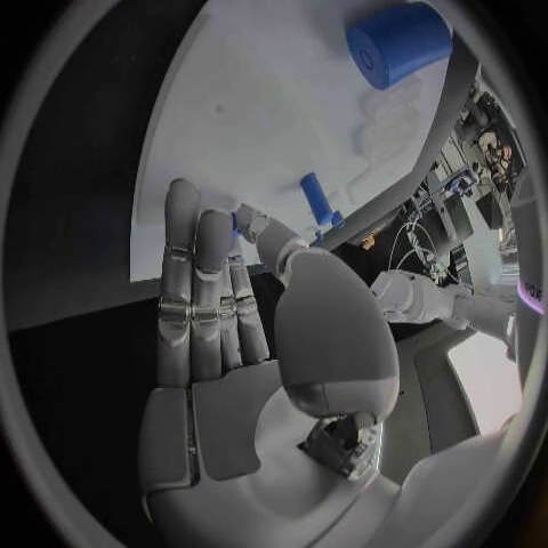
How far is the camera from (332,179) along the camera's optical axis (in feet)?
0.547

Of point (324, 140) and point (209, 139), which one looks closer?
point (209, 139)

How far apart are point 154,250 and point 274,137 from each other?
0.438 ft

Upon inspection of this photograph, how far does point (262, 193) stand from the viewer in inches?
5.40

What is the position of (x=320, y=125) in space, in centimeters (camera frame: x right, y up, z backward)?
(3.8, 9.0, -9.2)

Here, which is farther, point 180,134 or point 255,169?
point 255,169

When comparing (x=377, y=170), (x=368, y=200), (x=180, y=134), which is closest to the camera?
(x=180, y=134)

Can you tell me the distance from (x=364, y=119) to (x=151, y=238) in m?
0.206

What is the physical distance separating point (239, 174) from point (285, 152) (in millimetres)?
39

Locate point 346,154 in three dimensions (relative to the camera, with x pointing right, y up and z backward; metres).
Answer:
(0.081, 0.101, -0.132)

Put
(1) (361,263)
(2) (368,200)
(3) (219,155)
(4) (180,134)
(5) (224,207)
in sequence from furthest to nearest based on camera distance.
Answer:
1. (1) (361,263)
2. (2) (368,200)
3. (5) (224,207)
4. (3) (219,155)
5. (4) (180,134)

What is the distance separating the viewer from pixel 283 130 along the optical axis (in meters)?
0.087

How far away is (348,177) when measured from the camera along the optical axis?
6.89 inches

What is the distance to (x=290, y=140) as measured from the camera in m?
0.096

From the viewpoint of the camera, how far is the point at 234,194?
122mm

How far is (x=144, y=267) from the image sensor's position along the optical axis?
13.5 centimetres

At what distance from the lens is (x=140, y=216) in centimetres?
8.6

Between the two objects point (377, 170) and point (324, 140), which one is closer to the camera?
point (324, 140)

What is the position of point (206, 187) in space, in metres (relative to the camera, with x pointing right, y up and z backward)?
(-0.047, 0.051, -0.101)

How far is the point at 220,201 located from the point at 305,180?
0.246 feet

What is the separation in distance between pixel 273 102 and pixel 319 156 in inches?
2.81

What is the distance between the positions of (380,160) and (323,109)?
13.7 cm

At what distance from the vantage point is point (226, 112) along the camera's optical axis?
0.207 ft
